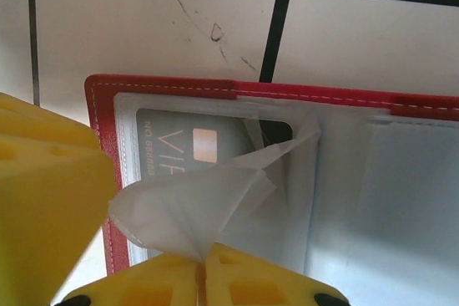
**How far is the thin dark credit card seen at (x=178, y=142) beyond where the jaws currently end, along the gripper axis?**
About 32 millimeters

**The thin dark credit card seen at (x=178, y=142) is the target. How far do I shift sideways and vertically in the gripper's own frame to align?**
7 millimeters to the left and 22 millimeters up

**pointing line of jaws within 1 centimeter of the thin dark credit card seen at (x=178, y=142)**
Nope

